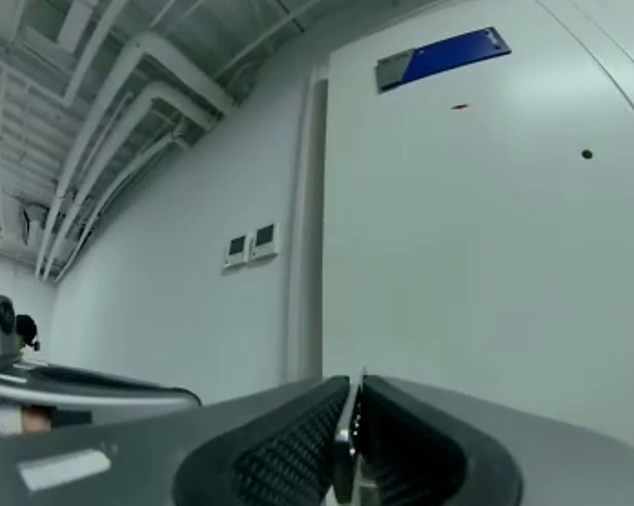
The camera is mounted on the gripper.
Can you tell how far point (x=265, y=199) is from the camera (m)? No need to be exact. Answer in a sentence.
Answer:
Measured from the camera, point (x=265, y=199) is 0.73 meters away.
Ranking point (x=153, y=348) and point (x=560, y=66) by distance from the camera, which comes out farther? Answer in a sentence.
Answer:
Between point (x=153, y=348) and point (x=560, y=66), the greater distance from the camera belongs to point (x=153, y=348).
Camera-to-point (x=323, y=11) range (m)? No need to be exact. Answer in a sentence.
Answer:
Seen from the camera, point (x=323, y=11) lies at a depth of 0.97 meters.
In this picture, how far from the camera is point (x=370, y=279) (m)? No need to be exact. Answer in a sentence.
Answer:
The camera is separated from point (x=370, y=279) by 0.40 meters.
Along the viewing direction, how far away is point (x=487, y=148) (m)? No need to be exact. Answer in a sentence.
Answer:
The estimated depth of point (x=487, y=148) from the camera is 0.35 meters.
Camera-to-point (x=215, y=232) range (m)? No need to be exact. Answer in a sentence.
Answer:
Point (x=215, y=232) sits 0.83 meters from the camera.
How far does point (x=370, y=279) sit from point (x=487, y=148) (m)? No need to be exact. Answer in a sentence.
Answer:
A straight line from point (x=487, y=148) to point (x=370, y=279) would be 0.27 meters long.
